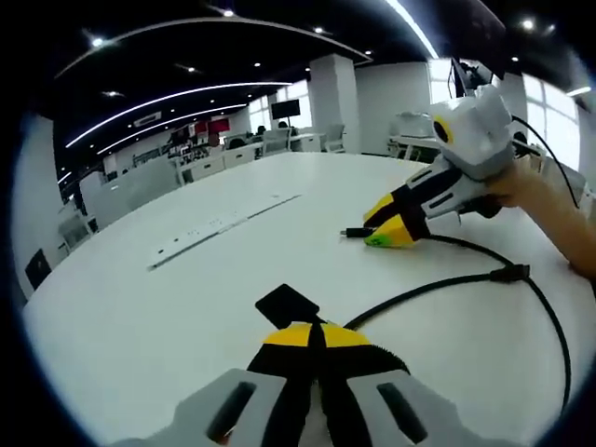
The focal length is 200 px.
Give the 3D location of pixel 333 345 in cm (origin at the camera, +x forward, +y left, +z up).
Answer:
(7.7, -0.9, -5.1)

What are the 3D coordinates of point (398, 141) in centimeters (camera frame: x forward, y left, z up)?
(190.0, -95.5, 100.2)

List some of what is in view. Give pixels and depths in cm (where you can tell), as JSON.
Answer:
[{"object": "black charging cable", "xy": [447, 284]}, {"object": "white worktop", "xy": [169, 308], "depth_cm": 14.7}]

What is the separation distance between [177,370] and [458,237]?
0.311 m

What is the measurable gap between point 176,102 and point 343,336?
6.748m

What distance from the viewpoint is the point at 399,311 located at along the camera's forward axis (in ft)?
0.426

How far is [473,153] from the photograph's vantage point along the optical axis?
105mm

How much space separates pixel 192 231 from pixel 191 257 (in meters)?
0.082

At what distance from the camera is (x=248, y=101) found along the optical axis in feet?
19.045

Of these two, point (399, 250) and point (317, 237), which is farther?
point (317, 237)

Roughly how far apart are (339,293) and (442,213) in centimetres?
11.4

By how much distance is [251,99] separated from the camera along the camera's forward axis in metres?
5.795

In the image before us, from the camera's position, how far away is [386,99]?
13.055 feet

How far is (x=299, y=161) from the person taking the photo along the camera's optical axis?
704 millimetres

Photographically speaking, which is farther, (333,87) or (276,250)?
(333,87)

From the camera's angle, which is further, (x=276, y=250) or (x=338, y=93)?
(x=338, y=93)

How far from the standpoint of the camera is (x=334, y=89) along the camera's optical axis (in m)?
3.538

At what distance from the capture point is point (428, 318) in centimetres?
11.7
